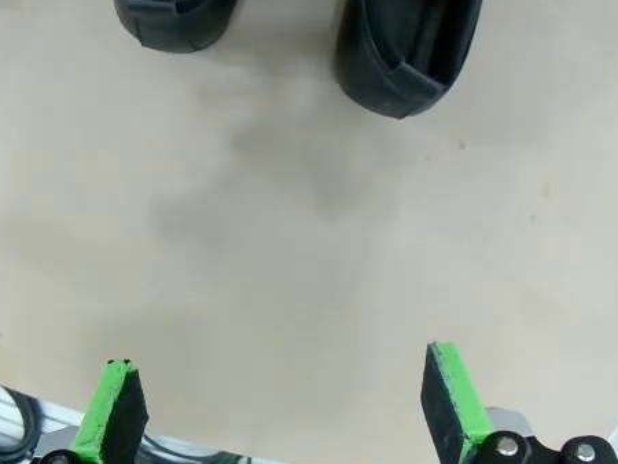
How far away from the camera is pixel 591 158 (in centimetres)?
34.0

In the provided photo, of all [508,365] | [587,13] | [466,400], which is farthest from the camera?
[508,365]

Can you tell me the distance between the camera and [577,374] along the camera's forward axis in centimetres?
39.6

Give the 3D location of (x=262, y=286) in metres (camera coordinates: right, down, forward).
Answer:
(-0.032, 0.038, 0.347)

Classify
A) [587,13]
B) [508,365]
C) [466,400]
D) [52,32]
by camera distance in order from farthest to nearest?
[508,365] > [587,13] > [52,32] > [466,400]

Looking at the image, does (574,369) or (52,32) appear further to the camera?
(574,369)

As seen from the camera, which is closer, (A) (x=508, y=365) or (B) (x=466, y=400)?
(B) (x=466, y=400)

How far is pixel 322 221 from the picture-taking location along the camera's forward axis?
0.34m

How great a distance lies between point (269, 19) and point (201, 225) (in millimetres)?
144

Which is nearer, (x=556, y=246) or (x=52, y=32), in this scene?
(x=52, y=32)

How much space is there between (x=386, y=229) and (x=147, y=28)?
0.20m

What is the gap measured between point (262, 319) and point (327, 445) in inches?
5.19

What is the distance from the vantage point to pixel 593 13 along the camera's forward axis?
30.9cm

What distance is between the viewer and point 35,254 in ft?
1.07

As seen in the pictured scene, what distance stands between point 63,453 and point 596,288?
16.15 inches

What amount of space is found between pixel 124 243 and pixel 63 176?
0.210ft

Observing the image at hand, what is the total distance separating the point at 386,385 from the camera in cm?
37.8

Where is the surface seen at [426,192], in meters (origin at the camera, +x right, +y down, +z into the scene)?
(0.081, -0.027, 0.337)

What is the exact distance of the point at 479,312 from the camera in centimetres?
36.7

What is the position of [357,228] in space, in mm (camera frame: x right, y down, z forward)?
(33, -2, 341)

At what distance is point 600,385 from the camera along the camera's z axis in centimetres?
40.3

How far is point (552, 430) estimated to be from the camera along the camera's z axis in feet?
1.35

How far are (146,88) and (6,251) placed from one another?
16.3 centimetres
